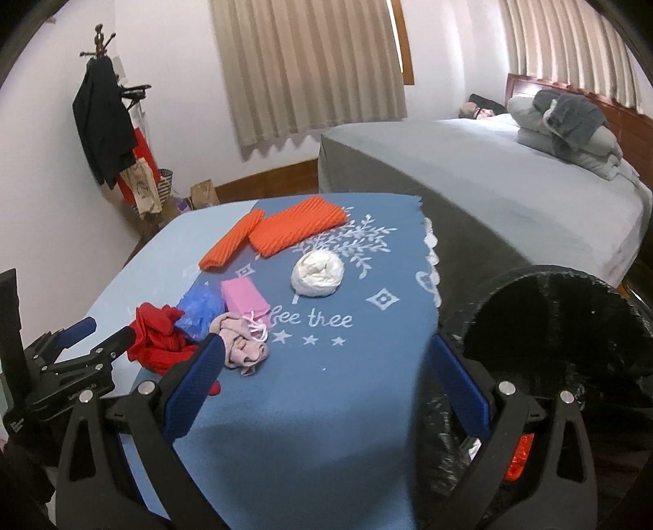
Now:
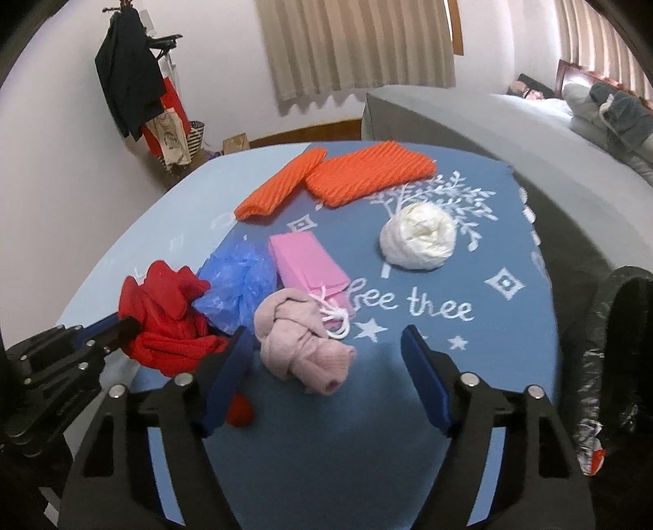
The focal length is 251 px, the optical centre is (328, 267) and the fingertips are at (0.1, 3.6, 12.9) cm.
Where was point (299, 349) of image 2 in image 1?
[234, 346]
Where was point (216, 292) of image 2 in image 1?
[188, 316]
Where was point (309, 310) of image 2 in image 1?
[240, 324]
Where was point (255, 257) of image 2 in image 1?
[210, 295]
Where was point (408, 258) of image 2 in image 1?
[306, 289]
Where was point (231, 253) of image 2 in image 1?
[196, 294]
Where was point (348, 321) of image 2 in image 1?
[266, 331]
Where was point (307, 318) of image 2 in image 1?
[239, 328]
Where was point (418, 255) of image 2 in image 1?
[311, 287]
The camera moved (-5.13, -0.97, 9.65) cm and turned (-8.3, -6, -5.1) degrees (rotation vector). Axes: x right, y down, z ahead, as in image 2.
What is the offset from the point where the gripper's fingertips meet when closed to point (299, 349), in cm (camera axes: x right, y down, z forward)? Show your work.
Same point in image 1: (234, 346)
Lens distortion: too large to triangulate
Depth ≈ 11.7 cm
Right of the camera ≈ -1.4 cm
Down from the camera ≈ 4.0 cm
From the fingertips = (right, down, depth) - fingertips = (-1.4, 4.0, 11.7) - (0.1, 3.6, 12.9) = (-1.5, 0.4, -1.2) cm
If I closed now, would that point be between the fingertips? yes
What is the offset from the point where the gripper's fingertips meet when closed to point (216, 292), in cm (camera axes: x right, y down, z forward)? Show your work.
Same point in image 1: (188, 316)
Lens distortion: too large to triangulate
Depth ≈ 13.3 cm
Right of the camera ≈ -6.4 cm
Down from the camera ≈ 1.4 cm
From the fingertips = (right, down, depth) - fingertips = (-6.4, 1.4, 13.3) - (0.1, 3.6, 12.9) = (-6.5, -2.2, 0.4) cm
If I closed now, would that point be between the fingertips? no
